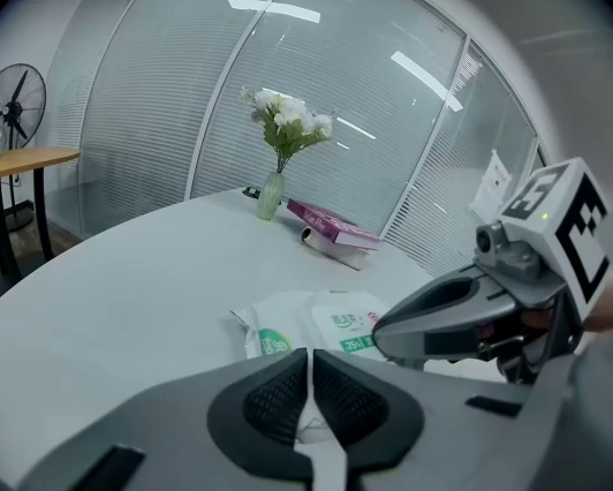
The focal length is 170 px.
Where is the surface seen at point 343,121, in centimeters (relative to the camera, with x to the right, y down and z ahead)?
(17.8, -61.1, 76.3)

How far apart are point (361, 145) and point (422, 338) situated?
0.94m

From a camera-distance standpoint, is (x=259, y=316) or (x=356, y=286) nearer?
(x=259, y=316)

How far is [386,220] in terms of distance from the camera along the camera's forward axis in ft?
3.14

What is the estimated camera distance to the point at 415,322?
0.10m

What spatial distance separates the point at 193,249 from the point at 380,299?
32.4 centimetres

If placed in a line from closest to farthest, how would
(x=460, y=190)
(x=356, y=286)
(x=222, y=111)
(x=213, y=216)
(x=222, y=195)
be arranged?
(x=356, y=286)
(x=213, y=216)
(x=222, y=195)
(x=222, y=111)
(x=460, y=190)

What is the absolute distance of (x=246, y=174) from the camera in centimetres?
83.9

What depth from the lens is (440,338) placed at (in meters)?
0.08

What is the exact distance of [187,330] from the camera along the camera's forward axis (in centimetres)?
11.6

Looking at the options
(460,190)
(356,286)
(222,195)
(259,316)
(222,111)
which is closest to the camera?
(259,316)

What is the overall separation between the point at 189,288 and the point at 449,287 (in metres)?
0.24

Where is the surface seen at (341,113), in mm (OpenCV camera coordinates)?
(166, -648, 748)

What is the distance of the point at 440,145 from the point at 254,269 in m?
1.19

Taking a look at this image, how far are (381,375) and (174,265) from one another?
0.729 feet

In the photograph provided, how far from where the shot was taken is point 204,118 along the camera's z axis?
708mm

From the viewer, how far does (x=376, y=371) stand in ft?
0.22

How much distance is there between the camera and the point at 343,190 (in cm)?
89.1

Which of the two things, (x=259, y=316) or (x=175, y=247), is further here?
(x=175, y=247)

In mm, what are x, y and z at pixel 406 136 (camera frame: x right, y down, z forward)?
(521, -592, 787)

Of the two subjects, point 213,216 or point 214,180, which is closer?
point 213,216

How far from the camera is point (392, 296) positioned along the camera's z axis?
33.6 centimetres

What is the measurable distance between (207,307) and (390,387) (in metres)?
0.16
